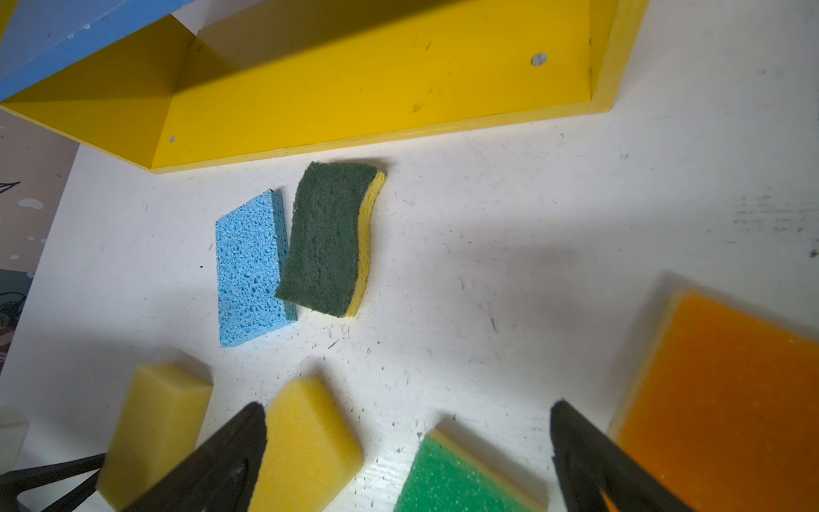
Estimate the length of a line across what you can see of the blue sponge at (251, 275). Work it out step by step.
Real size ≈ 12.0 cm
Edge pixels: (243, 205), (259, 336)
Size in pixels = √((259 - 243)² + (336 - 205)²) = 132 px
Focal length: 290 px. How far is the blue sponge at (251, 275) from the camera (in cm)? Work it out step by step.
Distance = focal length × real size / size in pixels = 290 × 12.0 / 132 = 26.4 cm
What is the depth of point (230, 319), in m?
0.252
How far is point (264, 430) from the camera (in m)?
0.096
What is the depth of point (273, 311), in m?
0.236
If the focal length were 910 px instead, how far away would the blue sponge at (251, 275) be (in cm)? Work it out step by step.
Distance = focal length × real size / size in pixels = 910 × 12.0 / 132 = 82.7 cm
